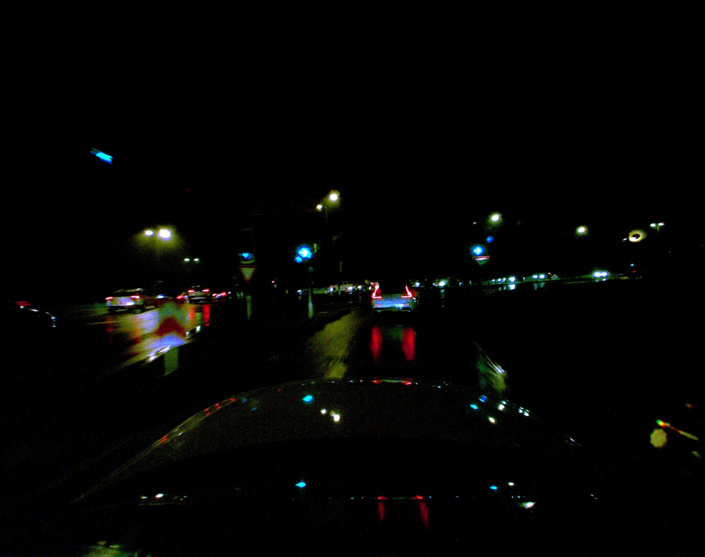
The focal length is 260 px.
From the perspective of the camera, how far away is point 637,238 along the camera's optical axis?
2045cm

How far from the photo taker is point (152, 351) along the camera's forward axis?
6.24 m

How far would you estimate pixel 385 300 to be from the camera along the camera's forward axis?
33.4 ft

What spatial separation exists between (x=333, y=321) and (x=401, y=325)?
259cm

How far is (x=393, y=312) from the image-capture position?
10.1 meters

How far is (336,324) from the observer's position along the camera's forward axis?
913 cm

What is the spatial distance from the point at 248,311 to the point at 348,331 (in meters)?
9.20

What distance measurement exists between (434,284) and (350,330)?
30670 mm

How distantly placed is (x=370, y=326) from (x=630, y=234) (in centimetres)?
2502

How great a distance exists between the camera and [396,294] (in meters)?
10.1

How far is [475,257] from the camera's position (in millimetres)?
12177

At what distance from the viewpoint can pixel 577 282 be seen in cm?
2213

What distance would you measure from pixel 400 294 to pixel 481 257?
477cm

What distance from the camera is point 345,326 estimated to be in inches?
343

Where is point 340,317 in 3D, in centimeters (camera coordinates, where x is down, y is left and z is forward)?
(166, 68, 1089)

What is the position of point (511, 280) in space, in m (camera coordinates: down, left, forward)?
(0.62, -26.48, 45.35)

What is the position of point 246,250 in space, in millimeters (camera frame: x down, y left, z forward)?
(-3055, 13137, 31245)
